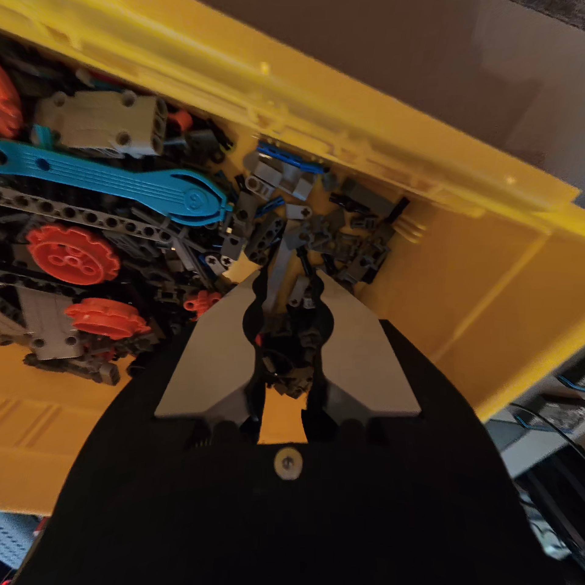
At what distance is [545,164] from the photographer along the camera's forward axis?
0.444 ft

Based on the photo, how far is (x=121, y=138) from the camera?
0.10 metres

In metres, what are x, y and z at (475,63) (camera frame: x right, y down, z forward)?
(0.084, -0.106, 0.113)

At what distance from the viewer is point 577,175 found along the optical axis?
0.453ft

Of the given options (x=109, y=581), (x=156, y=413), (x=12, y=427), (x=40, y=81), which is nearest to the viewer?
(x=109, y=581)

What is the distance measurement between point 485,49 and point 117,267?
214 millimetres

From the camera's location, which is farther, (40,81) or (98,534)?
(40,81)

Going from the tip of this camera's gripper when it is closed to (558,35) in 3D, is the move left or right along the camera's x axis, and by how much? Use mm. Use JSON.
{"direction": "right", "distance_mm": 119}

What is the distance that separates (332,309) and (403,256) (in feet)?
0.23

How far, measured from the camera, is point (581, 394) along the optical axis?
243 mm

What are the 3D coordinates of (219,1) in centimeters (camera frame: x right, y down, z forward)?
(-3.0, -12.0, 10.1)

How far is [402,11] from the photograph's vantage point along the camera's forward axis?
0.342ft

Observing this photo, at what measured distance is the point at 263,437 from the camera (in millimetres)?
191

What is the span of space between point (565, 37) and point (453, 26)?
5.1cm

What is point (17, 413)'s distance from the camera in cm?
15.4

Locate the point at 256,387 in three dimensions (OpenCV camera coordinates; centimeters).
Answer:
(-1.1, 2.8, 7.3)

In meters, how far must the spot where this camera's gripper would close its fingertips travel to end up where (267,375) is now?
0.09

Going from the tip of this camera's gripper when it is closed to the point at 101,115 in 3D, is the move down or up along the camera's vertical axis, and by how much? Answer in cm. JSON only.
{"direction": "up", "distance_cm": 5.9}

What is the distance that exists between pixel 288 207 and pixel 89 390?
189mm

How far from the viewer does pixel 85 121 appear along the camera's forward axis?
10.1cm

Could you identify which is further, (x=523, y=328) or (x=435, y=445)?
(x=523, y=328)

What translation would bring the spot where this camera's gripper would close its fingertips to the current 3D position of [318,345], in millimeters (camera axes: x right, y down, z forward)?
(20, 51, 24)

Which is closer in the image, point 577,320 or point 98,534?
point 98,534

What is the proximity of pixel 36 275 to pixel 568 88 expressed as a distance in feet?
0.95

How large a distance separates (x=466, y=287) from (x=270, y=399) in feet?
0.57

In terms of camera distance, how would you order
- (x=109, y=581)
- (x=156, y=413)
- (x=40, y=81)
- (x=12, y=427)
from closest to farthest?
1. (x=109, y=581)
2. (x=156, y=413)
3. (x=40, y=81)
4. (x=12, y=427)

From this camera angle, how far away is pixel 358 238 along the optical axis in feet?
0.48
